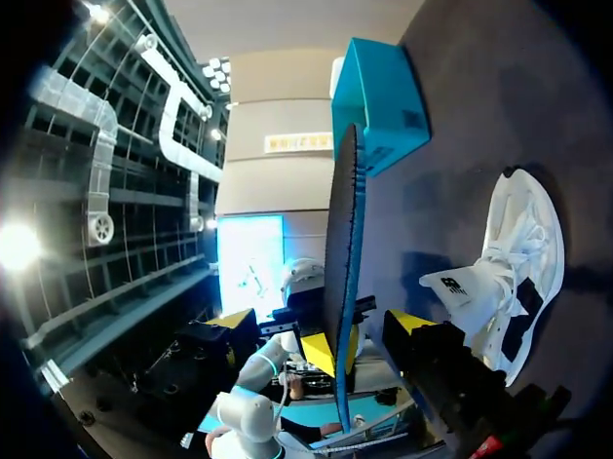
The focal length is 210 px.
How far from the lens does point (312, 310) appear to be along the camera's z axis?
8.39 inches

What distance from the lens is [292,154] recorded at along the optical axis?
2151 mm

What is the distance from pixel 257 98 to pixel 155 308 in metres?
5.14

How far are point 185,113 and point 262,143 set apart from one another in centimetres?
493.3

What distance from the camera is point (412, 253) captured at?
0.45 metres

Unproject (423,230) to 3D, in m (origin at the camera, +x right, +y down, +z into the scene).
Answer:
(0.257, 0.000, 0.402)

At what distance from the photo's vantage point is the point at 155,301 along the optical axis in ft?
13.38

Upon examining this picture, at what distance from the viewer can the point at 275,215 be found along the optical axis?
1865mm

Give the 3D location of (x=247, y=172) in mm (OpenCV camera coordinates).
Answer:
(-644, -619, 2094)

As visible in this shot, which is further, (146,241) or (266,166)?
(146,241)

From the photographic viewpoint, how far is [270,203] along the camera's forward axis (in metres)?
1.97

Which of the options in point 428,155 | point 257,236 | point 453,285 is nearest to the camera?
point 453,285

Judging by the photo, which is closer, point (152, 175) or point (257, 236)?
point (257, 236)

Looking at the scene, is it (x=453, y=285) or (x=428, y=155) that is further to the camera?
(x=428, y=155)

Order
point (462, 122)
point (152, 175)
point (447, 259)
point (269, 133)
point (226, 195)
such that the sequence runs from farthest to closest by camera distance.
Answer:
1. point (152, 175)
2. point (269, 133)
3. point (226, 195)
4. point (447, 259)
5. point (462, 122)

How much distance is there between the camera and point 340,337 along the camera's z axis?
8.8 cm

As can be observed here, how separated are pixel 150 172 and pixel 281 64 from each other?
179.21 inches

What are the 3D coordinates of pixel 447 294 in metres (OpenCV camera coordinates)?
(0.103, 0.047, 0.119)

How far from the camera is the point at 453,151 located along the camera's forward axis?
0.28 meters

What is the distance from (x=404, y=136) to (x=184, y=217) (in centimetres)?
682.9

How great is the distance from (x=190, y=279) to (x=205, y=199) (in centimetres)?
273.6

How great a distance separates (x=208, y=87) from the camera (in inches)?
187.63

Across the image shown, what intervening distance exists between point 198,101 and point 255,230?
565.6 centimetres
